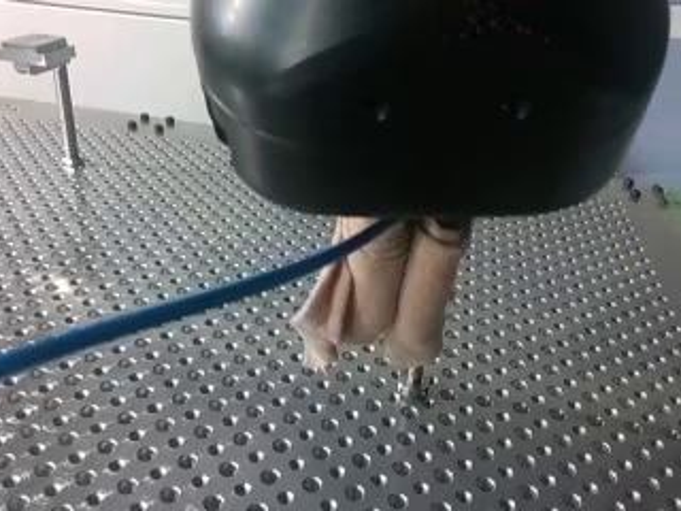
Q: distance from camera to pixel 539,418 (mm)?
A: 349 mm
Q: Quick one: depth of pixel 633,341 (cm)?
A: 42.3 cm
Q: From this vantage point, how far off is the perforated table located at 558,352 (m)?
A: 0.406 m
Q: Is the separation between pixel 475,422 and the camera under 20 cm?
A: No
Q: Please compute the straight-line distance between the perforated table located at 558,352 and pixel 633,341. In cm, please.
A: 5.7 cm
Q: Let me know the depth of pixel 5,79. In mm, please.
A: 1250 mm
